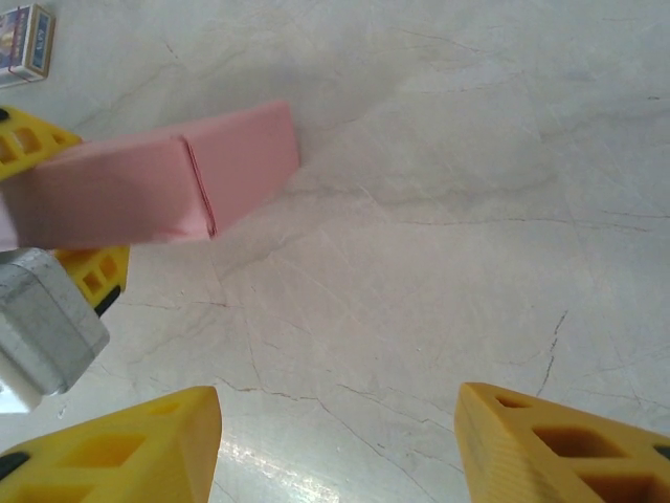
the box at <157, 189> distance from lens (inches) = 6.6
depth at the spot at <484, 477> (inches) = 3.1
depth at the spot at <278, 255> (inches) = 10.0
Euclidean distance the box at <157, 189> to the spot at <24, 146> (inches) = 2.6
